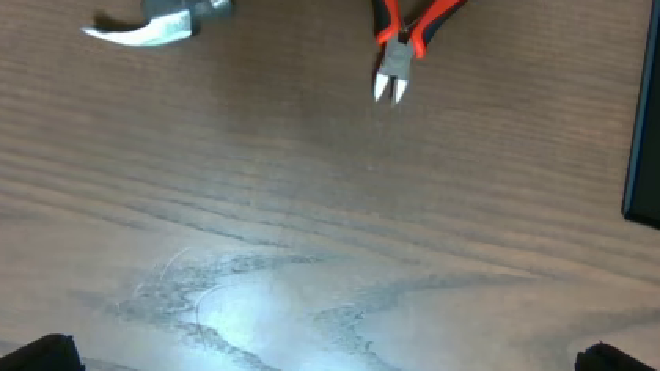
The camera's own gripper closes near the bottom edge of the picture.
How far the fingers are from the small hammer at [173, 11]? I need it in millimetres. 184 millimetres
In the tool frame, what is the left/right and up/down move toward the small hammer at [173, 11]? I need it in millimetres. left by 70 millimetres, up by 43 millimetres
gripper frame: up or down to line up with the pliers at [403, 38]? up
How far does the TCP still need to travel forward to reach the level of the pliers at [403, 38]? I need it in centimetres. 17.3 centimetres
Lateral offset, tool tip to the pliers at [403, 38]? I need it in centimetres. right by 3.3 centimetres
